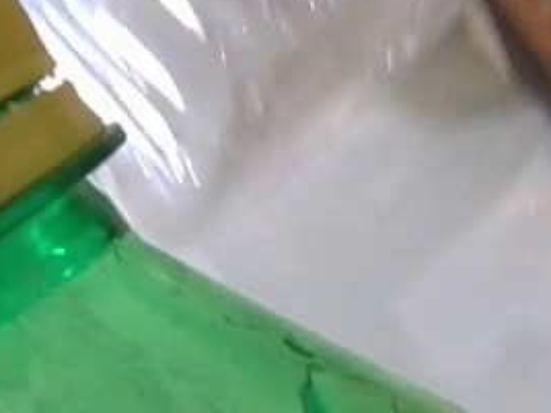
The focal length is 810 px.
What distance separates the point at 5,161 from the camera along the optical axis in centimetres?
6.3

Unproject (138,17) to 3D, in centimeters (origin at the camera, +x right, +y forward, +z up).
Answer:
(-2.4, 14.8, 3.3)

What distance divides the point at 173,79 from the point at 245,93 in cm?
1.3

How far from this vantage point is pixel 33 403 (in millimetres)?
62

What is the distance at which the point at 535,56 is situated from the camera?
0.426ft

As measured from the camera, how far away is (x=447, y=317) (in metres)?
0.157

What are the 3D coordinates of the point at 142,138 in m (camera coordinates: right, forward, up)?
(-0.024, 0.149, 0.012)

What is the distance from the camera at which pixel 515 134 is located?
15.9 cm

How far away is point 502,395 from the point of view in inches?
6.27

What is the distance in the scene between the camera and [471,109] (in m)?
0.157

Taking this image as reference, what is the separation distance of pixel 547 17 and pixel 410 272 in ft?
0.180

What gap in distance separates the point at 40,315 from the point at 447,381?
0.110 m

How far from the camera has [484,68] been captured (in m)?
0.157

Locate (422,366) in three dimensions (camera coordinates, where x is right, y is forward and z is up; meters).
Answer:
(0.029, 0.157, -0.032)

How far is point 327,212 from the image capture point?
0.153 metres

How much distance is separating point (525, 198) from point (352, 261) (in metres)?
0.037

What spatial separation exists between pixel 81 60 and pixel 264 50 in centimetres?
3.2

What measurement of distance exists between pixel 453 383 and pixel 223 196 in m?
0.059
